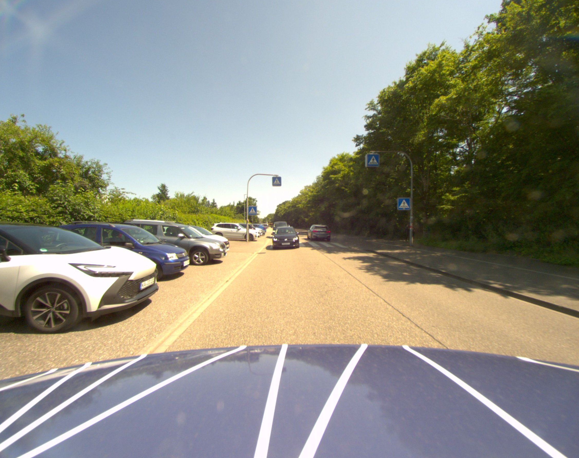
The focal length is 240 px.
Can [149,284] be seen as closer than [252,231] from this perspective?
Yes

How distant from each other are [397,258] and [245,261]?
7.30m

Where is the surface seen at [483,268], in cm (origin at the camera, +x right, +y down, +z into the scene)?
(712, 143, 879)

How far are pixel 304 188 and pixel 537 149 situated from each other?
197ft

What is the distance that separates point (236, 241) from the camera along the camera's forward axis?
21556 millimetres

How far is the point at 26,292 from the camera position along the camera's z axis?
314 centimetres

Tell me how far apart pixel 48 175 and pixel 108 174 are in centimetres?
623

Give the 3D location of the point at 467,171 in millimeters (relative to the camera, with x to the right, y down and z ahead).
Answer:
(9878, -3180, 13198)

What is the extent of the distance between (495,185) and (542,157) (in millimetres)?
2906

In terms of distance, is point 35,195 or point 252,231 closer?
point 35,195

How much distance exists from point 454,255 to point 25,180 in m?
21.1

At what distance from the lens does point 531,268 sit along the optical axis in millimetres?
8636

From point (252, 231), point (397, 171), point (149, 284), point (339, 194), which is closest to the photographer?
point (149, 284)

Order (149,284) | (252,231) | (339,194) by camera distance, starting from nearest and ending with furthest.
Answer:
(149,284)
(252,231)
(339,194)

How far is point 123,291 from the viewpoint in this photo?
12.1 feet

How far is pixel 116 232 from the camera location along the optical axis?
20.8 ft

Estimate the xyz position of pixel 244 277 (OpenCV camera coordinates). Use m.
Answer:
(-1.52, 1.63, 7.88)

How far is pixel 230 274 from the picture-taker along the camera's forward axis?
27.5 ft

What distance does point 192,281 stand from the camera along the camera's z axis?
7.18m

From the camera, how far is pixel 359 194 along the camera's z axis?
30.2 m

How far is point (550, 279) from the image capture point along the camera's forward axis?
6.97 metres

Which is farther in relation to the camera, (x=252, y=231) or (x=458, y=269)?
(x=252, y=231)

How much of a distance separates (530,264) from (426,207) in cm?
915
